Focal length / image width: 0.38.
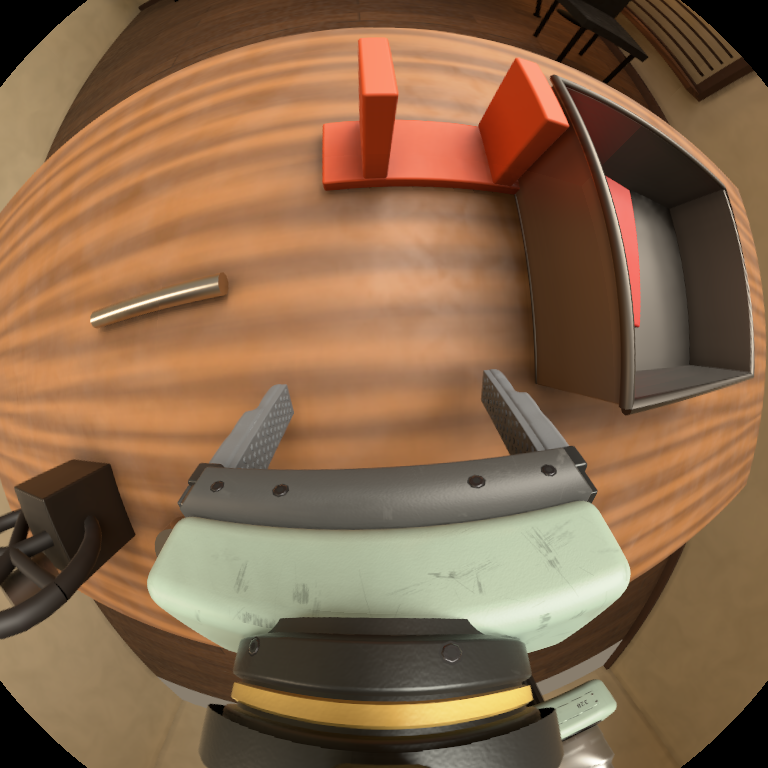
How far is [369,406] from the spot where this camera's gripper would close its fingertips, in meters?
0.03

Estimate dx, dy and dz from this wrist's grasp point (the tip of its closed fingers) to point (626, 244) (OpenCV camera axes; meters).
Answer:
(0.179, -0.108, -0.017)

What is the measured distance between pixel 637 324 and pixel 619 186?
0.12m

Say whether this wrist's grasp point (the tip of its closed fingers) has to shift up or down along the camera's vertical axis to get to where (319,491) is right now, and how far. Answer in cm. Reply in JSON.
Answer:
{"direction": "down", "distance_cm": 2.2}

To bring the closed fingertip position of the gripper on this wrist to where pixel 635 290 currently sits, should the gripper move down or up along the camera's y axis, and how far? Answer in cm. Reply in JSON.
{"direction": "up", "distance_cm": 7.3}

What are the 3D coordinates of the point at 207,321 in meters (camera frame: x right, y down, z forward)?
(-0.123, -0.044, 0.175)

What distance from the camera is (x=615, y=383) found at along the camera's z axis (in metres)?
0.11

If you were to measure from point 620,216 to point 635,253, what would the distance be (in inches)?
1.20

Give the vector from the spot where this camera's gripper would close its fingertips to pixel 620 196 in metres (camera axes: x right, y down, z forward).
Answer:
(0.185, -0.152, -0.022)

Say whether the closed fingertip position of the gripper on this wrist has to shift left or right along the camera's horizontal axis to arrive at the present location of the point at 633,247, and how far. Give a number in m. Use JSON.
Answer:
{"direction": "right", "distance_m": 0.188}

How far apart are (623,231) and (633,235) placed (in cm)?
1.3

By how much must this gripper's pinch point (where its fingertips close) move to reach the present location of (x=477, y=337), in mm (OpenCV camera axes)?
(62, -36, 23)

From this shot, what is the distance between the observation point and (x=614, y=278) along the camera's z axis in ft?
0.33

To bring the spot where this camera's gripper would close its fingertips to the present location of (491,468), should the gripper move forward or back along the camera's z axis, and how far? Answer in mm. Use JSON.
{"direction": "back", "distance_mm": 93}

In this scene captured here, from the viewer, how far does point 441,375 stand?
18.9 centimetres

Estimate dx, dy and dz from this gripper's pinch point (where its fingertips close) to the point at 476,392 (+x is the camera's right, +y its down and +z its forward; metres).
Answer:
(0.062, 0.001, 0.028)

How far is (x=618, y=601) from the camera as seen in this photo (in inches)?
50.38

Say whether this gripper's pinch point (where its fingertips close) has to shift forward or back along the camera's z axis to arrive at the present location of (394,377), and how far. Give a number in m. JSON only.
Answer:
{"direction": "forward", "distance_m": 0.023}

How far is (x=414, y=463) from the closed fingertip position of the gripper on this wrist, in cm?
6.2

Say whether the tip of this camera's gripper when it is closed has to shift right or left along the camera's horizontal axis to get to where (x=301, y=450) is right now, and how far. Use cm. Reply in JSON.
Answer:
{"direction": "left", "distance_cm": 5.7}
